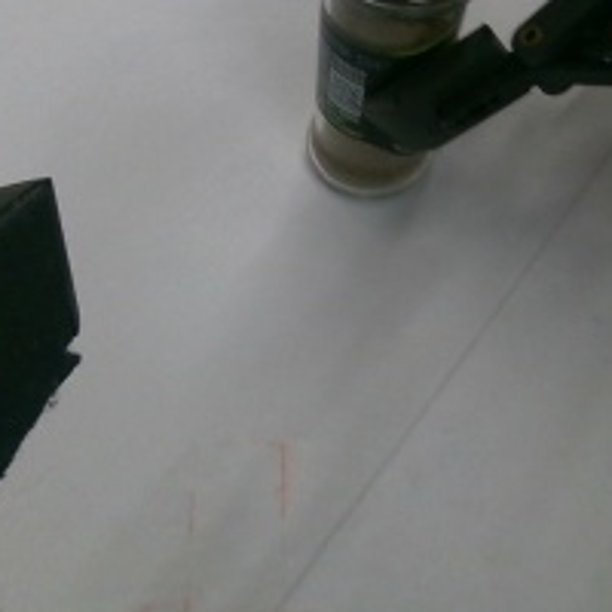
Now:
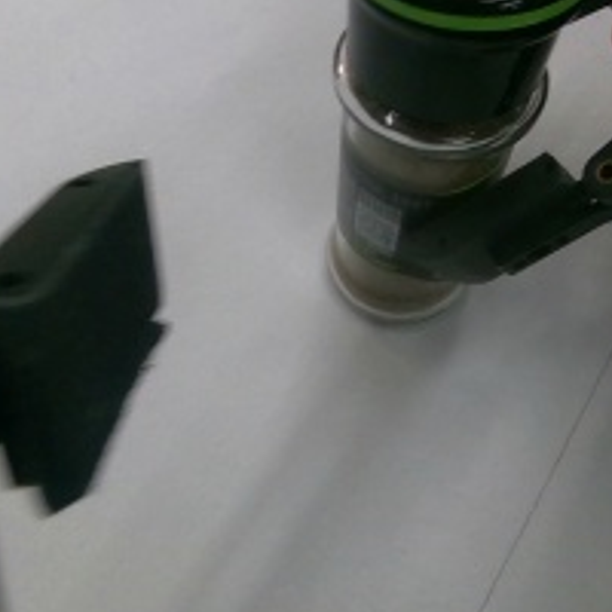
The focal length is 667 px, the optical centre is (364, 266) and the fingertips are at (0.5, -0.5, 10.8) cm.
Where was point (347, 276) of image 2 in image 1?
[323, 154]
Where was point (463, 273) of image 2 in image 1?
[419, 135]
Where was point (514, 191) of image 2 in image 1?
[457, 53]
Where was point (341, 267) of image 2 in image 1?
[318, 146]
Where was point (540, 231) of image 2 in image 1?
[477, 89]
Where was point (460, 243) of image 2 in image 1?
[410, 99]
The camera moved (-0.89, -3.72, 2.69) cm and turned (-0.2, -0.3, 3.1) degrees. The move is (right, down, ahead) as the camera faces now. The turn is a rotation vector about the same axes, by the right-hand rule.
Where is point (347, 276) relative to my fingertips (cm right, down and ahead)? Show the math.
Same point in image 1: (323, 154)
Lens distortion: small
Corrected for the turn = (323, 154) rotated by (0.2, 0.3, -3.1) degrees = (320, 154)
Shift in y = 154 - 276 = -122 px
Pixels from centre = 154 - 266 = -112 px
Depth = (focal length × move down - pixels from centre × move ahead) / shift = (667 × (-3.72) - (-112) × 2.69) / (-122) = (-2481.24 - (-301.28)) / (-122) = -2179.96 / (-122) = 17.9 cm
Right of the camera = (x - centre x) × depth / focal length = (347 - 364) × 17.9 / 667 = -0.5 cm
Down from the camera = (y - centre y) × depth / focal length = (276 - 266) × 17.9 / 667 = 0.3 cm
From the fingertips = (right, down, depth) - fingertips = (-0.5, 0.3, 17.9) - (0.5, -0.5, 10.8) = (-1.0, 0.8, 7.1) cm
Would the fingertips close on that exact spot? no
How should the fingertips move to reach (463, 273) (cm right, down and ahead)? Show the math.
Same point in image 1: (419, 135)
Lens distortion: small
Corrected for the turn = (419, 135) rotated by (0.2, 0.3, -3.1) degrees = (415, 130)
Shift in y = 130 - 273 = -143 px
Pixels from centre = 130 - 266 = -136 px
Depth = (focal length × move down - pixels from centre × move ahead) / shift = (667 × (-3.72) - (-136) × 2.69) / (-143) = (-2481.24 - (-365.84)) / (-143) = -2115.4 / (-143) = 14.8 cm
Right of the camera = (x - centre x) × depth / focal length = (463 - 364) × 14.8 / 667 = 2.2 cm
Down from the camera = (y - centre y) × depth / focal length = (273 - 266) × 14.8 / 667 = 0.2 cm
From the fingertips = (right, down, depth) - fingertips = (2.2, 0.2, 14.8) - (0.5, -0.5, 10.8) = (1.7, 0.7, 4.0) cm
Would the fingertips close on that exact spot? no
